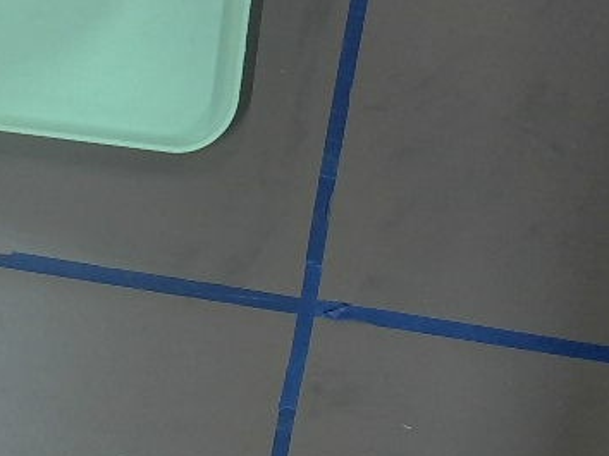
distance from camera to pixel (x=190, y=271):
46.0 cm.
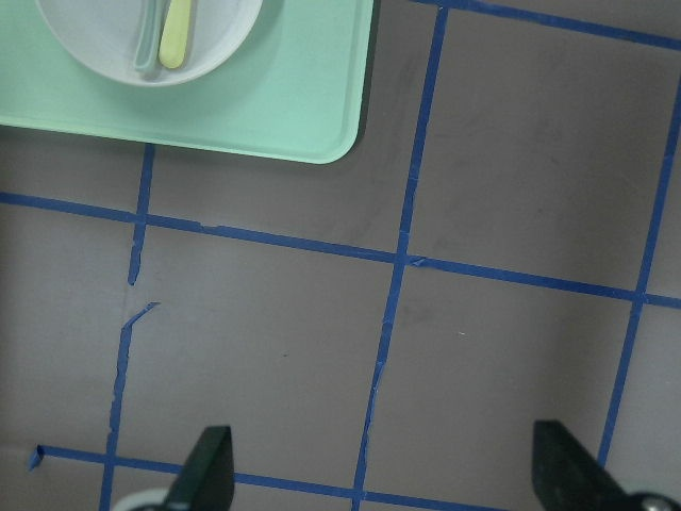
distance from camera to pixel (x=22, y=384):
47.1 cm.
